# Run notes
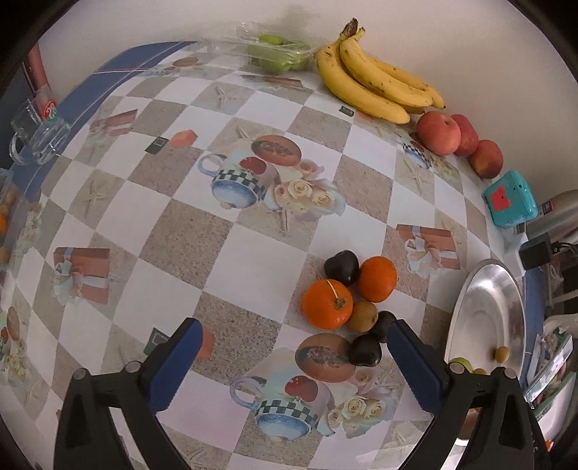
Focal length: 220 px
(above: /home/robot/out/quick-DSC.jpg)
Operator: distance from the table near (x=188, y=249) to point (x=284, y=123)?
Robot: 17.4cm
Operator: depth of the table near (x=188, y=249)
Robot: 16.5cm
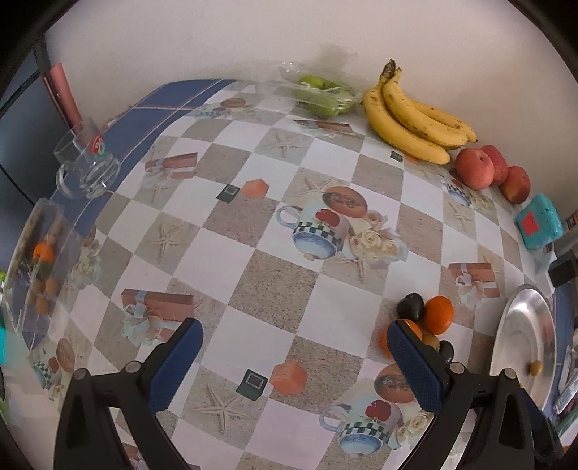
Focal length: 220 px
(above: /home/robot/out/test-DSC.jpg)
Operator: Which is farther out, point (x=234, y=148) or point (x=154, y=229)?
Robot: Point (x=234, y=148)
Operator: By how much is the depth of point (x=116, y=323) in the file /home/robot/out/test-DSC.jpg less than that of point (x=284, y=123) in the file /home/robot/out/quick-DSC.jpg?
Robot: 4.9cm
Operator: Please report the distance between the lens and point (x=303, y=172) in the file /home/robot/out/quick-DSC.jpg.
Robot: 20.6cm
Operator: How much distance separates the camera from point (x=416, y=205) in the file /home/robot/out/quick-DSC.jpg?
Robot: 22.4cm
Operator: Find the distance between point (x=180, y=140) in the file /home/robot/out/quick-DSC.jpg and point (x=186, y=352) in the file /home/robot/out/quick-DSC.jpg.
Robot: 21.2cm
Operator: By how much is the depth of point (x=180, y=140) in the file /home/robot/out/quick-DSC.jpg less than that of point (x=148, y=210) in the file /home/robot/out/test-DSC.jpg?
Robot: 3.7cm
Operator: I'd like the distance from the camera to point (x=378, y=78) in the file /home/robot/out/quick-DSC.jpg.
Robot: 21.3cm
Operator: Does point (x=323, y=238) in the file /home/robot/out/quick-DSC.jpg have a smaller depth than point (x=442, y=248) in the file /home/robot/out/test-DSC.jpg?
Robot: Yep
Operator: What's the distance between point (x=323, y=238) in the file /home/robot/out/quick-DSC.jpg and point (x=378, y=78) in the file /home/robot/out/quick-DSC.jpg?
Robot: 24.1cm
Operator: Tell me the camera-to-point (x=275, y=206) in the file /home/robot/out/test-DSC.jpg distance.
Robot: 23.6cm
